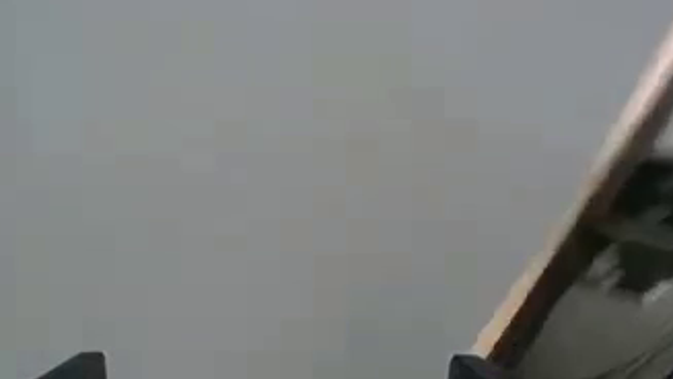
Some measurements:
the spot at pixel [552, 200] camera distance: 31.1 cm
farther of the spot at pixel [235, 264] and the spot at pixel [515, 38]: The spot at pixel [515, 38]
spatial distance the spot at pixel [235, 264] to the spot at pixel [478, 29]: 12.9 cm
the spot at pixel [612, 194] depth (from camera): 32.4 cm
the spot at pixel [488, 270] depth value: 29.3 cm
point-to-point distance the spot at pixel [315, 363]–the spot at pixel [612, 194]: 16.3 cm
